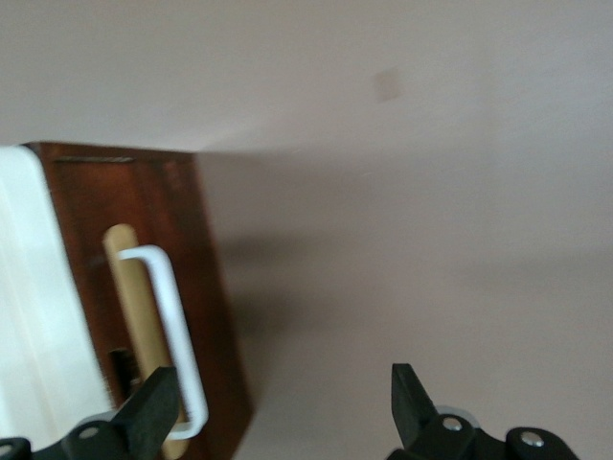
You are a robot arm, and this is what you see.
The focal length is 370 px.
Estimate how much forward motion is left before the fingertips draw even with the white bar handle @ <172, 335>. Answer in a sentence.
Projected onto the approach axis, the distance from the fingertips to the white bar handle @ <172, 335> comes to 132 millimeters.
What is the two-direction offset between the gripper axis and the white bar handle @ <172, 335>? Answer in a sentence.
The alignment correction needed for the white bar handle @ <172, 335> in the tool frame is 98 millimeters to the left and 52 millimeters down.
